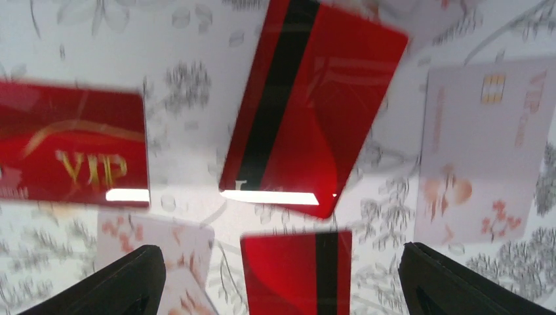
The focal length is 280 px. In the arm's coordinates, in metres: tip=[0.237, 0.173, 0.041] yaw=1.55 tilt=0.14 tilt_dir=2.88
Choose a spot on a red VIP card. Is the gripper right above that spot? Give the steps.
Red VIP card: pixel (74, 146)
Spot straight below the gripper: (283, 210)
Offset right in the image: about -0.088 m
Offset up in the image: about 0.033 m
Image right, in the arm's axes = (cos(yaw), sin(yaw)) = (cos(1.55), sin(1.55)) = (0.021, 1.000)
Image up, in the arm's axes = (-sin(yaw), cos(yaw)) = (-1.000, 0.021)
Move = offset right * image right + offset up * image up = -0.088 * (0.021, 1.000) + 0.033 * (-1.000, 0.021) = (-0.035, -0.087) m
Goal = tip + move = (0.237, 0.173) + (-0.035, -0.087) = (0.202, 0.086) m
Length of the move = sqrt((-0.035)^2 + (-0.087)^2) = 0.094 m
Lined up (within 0.02 m)? 0.094 >= 0.02, so no
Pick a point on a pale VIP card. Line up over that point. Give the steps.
Pale VIP card: pixel (491, 101)
Spot straight below the gripper: (283, 210)
Offset right in the image: about 0.088 m
Offset up in the image: about 0.048 m
Image right, in the arm's axes = (cos(yaw), sin(yaw)) = (cos(1.55), sin(1.55)) = (0.021, 1.000)
Image up, in the arm's axes = (-sin(yaw), cos(yaw)) = (-1.000, 0.021)
Move = offset right * image right + offset up * image up = 0.088 * (0.021, 1.000) + 0.048 * (-1.000, 0.021) = (-0.046, 0.089) m
Goal = tip + move = (0.237, 0.173) + (-0.046, 0.089) = (0.191, 0.262) m
Length of the move = sqrt((-0.046)^2 + 0.089^2) = 0.100 m
Lined up before the move (within 0.02 m)? 0.100 >= 0.02, so no
